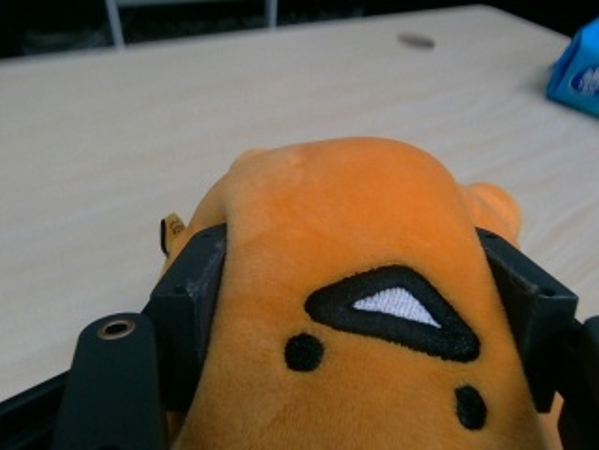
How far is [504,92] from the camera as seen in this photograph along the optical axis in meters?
0.424

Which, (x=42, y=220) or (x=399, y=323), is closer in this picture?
(x=399, y=323)

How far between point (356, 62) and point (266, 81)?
11.6cm

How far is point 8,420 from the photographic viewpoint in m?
0.061

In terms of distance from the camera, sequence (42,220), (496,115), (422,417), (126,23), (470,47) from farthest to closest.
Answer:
(126,23) → (470,47) → (496,115) → (42,220) → (422,417)

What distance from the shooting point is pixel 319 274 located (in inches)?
3.01

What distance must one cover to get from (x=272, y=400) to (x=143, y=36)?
240.8cm

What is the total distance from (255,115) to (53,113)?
0.157m

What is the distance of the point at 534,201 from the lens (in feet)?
0.962

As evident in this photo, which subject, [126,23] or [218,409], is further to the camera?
[126,23]

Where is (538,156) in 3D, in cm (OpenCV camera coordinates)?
(20.2, -5.8, 33.9)

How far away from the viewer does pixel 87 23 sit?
1815 millimetres

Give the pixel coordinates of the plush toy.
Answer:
(350, 216)

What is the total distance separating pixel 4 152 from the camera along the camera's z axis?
27.9 cm

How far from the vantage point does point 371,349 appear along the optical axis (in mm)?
69

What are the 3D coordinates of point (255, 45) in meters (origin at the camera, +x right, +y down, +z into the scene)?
(-0.049, -0.199, 0.452)

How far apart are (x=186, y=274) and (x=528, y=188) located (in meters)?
0.303

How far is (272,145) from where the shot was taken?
1.034ft
